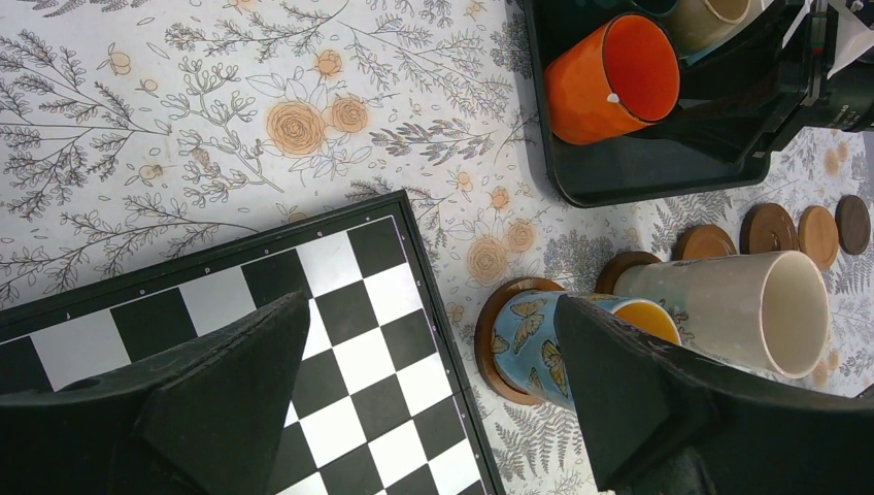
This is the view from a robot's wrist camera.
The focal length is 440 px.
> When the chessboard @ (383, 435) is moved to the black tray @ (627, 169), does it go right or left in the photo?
Right
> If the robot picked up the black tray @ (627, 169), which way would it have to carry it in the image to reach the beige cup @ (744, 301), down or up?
Down
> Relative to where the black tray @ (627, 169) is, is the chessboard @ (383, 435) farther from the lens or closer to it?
Closer
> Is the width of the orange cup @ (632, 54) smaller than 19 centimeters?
Yes
